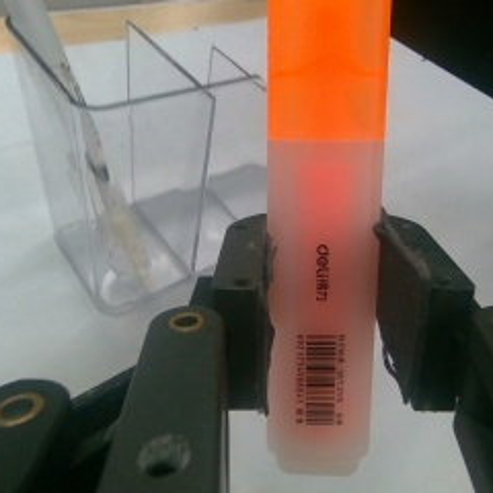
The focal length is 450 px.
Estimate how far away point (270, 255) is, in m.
0.092
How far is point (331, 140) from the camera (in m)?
0.092
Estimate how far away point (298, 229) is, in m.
0.092
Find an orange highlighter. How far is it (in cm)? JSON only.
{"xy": [327, 33], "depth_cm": 8.8}
